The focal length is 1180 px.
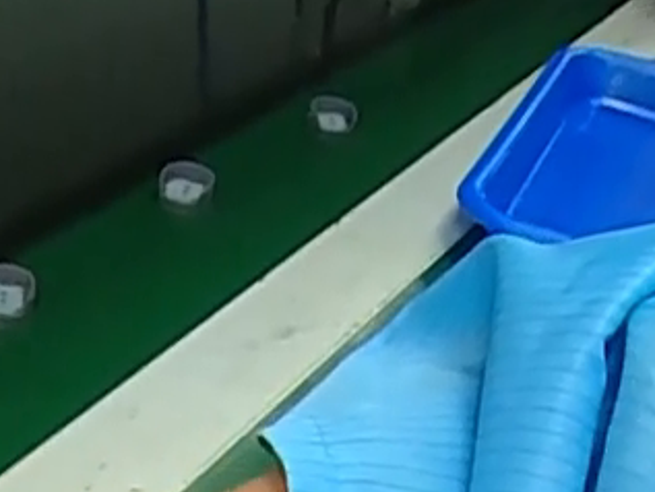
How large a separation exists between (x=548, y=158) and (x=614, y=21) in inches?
9.22

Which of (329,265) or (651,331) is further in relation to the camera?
(329,265)

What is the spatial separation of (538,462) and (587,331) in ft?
0.114

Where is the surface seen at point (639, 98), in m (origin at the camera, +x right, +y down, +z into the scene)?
(0.175, -0.083, 0.708)

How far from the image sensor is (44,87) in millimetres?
1129

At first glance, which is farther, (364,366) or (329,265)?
(329,265)

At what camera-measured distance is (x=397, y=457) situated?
30.0 centimetres

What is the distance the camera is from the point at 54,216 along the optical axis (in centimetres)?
132.3

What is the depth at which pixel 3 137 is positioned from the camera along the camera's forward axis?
118.7 centimetres

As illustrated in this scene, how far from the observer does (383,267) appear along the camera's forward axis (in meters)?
0.517

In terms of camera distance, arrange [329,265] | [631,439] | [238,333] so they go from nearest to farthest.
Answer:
1. [631,439]
2. [238,333]
3. [329,265]

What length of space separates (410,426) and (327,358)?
150 mm

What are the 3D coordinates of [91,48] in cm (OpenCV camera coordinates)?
(-21.8, -18.3, 109.6)

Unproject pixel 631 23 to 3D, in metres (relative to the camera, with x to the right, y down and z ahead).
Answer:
(0.196, -0.143, 0.815)

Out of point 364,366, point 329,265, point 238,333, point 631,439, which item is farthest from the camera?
point 329,265

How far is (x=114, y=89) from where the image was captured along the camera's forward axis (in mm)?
1171

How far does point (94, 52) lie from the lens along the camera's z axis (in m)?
1.102

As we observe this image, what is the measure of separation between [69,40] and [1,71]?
3.08 inches

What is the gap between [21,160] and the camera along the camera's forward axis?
1222mm

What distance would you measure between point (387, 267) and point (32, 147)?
0.781 m

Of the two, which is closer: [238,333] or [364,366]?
[364,366]

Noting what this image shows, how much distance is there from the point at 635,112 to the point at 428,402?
413 millimetres

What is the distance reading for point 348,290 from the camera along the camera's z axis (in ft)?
1.624
